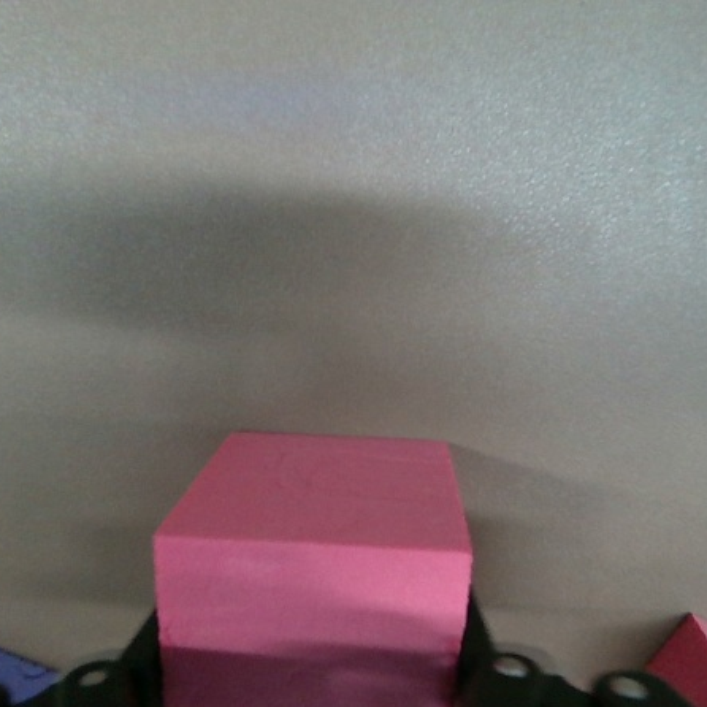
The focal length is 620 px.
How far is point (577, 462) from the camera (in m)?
0.161
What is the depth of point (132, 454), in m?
0.171
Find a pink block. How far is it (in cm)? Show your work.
Position in the image: (313, 554)
Endpoints: (157, 596), (466, 596)
Span in the image = 466 − 157 = 309 px
Actual span ≈ 5.9 cm
Depth = focal length × actual span / span in the image = 620 × 5.9 / 309 = 11.8 cm
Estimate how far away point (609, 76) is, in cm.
13.6
